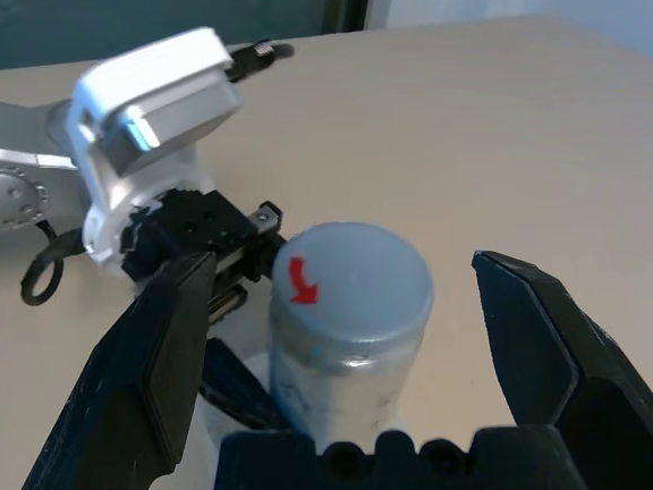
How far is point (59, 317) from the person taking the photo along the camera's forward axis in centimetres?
30.7

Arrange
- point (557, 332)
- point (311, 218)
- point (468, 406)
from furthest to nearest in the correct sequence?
point (311, 218), point (468, 406), point (557, 332)

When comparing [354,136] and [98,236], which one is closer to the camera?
[98,236]

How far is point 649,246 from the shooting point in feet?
1.464

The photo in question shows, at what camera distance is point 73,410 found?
7.1 cm

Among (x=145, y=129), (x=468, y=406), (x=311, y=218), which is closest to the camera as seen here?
(x=145, y=129)

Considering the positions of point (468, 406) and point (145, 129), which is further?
point (468, 406)

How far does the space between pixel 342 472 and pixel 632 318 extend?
0.403m

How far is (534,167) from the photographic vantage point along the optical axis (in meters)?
0.529

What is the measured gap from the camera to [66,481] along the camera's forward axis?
0.200 feet

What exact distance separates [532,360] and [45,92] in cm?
58.8

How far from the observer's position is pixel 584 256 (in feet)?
1.396

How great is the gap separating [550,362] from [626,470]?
0.065 feet

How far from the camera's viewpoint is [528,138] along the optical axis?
577mm

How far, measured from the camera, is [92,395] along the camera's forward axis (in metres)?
0.073

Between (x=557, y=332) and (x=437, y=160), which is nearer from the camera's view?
(x=557, y=332)

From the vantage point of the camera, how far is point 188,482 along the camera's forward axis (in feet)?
0.795

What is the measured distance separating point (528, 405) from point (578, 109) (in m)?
0.684

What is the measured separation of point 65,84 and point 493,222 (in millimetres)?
516

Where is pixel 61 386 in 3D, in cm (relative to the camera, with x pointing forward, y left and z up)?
(27.1, 16.5, -8.8)

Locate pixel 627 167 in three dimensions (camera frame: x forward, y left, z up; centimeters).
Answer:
(54.9, -36.5, 9.4)

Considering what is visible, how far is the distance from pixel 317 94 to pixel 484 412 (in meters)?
0.460

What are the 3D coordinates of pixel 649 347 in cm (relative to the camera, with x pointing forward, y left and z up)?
(35.4, -25.1, -8.0)
